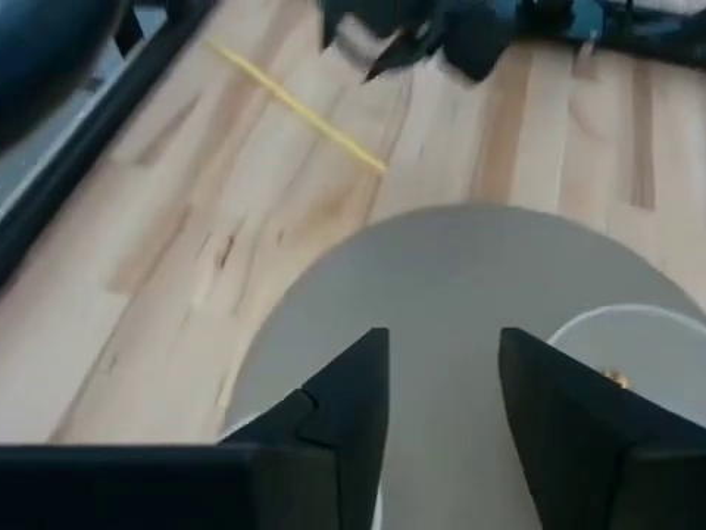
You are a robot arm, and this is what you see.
### How far forward until the jaws are level with the bowl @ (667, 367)? Tell me briefly.
17cm or so.

### Distance between end-effector fingertips and the yellow utensil? Tell me briefly.
It measures 42cm.

### Give the two-axis move, ignoring depth, that centers the gripper on the bowl. Tell me briefly.
You'd go 16cm to the right and 11cm down.

